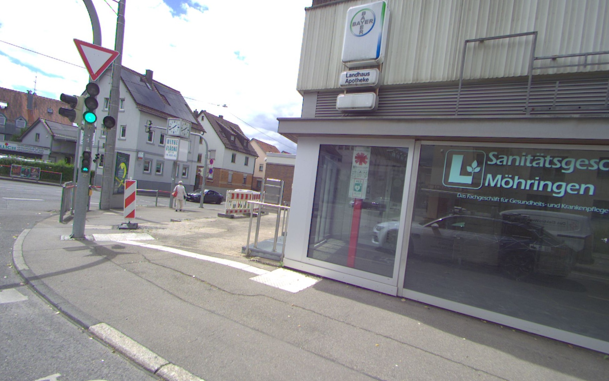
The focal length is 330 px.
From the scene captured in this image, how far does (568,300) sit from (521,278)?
1.39 m

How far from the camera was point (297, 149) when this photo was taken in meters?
5.95

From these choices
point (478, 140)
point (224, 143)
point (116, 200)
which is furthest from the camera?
point (224, 143)

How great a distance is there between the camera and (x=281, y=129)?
5.79m

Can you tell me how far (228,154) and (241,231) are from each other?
39599mm

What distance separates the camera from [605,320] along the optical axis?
4558 millimetres

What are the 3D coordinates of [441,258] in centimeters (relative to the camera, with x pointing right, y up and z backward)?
(356, -170, -850)

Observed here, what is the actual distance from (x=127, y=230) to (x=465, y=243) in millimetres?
8809

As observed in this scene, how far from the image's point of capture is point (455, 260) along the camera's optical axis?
8.37 meters

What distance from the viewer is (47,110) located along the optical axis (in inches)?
2382

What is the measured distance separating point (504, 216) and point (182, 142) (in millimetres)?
17369

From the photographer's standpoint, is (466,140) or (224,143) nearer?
(466,140)

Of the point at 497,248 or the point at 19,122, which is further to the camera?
the point at 19,122

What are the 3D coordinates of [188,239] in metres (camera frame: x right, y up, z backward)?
(-2.86, -1.17, -8.06)

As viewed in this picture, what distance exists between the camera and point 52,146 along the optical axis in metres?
39.0

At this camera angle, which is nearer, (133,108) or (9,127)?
(133,108)

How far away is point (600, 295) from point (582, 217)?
2.07m

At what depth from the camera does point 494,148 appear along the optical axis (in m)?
4.48

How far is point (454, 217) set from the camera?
14.1 meters

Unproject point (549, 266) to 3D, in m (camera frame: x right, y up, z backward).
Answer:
(5.89, -1.75, -7.84)

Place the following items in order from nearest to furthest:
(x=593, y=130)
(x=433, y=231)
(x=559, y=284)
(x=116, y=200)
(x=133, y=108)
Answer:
(x=593, y=130) < (x=559, y=284) < (x=433, y=231) < (x=116, y=200) < (x=133, y=108)

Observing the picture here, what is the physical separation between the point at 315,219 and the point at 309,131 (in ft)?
4.74

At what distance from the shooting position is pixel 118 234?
811cm
